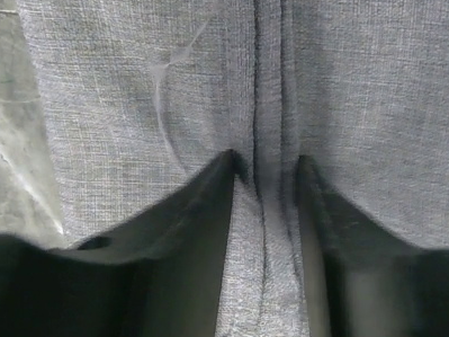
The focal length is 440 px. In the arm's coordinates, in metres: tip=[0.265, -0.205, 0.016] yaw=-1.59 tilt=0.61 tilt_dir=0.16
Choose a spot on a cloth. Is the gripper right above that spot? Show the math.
Cloth: at (343, 3)
Where the gripper would land: (265, 165)
Offset right in the picture ≈ 0.024 m
Offset up in the picture ≈ 0.053 m
Picture right, in the arm's axes = (cos(yaw), sin(yaw)) = (cos(-1.59), sin(-1.59)) = (-0.019, -1.000)
Picture up, in the arm's axes = (-sin(yaw), cos(yaw)) = (1.000, -0.019)
Move = offset right × picture right + offset up × picture up = 0.024 × (-0.019, -1.000) + 0.053 × (1.000, -0.019) = (0.053, -0.025) m
Target = tip + move = (0.265, -0.205) + (0.053, -0.025) = (0.318, -0.230) m
Length of the move = √(0.053² + (-0.025)²) = 0.059 m
Lined up (within 0.02 m)? 0.059 ≥ 0.02, so no
